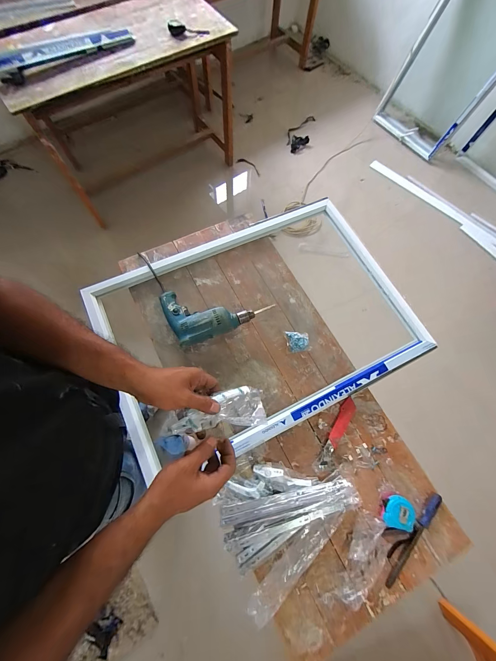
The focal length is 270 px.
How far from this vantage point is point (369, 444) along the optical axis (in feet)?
2.241

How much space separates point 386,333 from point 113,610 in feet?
5.764

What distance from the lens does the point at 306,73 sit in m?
2.097

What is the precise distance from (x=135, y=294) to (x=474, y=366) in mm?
2097

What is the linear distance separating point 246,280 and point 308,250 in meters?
0.967

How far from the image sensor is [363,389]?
28.34 inches

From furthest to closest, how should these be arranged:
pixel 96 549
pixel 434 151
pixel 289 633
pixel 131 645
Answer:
1. pixel 434 151
2. pixel 131 645
3. pixel 289 633
4. pixel 96 549

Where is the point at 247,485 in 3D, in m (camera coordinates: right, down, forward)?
(-0.002, 0.359, 0.621)

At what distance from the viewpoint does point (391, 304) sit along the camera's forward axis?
2.566 feet

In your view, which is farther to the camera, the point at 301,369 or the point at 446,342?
the point at 446,342

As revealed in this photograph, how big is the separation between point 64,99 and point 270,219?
1.002 meters

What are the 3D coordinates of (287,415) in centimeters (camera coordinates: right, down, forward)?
(9.8, 21.3, 66.8)

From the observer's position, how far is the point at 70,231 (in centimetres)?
202.0

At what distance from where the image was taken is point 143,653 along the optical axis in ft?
3.429

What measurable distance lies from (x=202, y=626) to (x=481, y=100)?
9.982ft

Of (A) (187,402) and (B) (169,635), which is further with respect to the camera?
(B) (169,635)

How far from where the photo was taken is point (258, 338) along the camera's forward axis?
76.8cm

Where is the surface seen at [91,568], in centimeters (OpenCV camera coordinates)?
(-18.5, 28.0, 31.5)

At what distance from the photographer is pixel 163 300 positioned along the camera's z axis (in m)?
0.728

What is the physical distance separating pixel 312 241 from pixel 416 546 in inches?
57.58

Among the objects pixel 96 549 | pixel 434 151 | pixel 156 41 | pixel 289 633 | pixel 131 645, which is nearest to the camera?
pixel 96 549

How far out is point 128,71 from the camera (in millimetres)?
1106
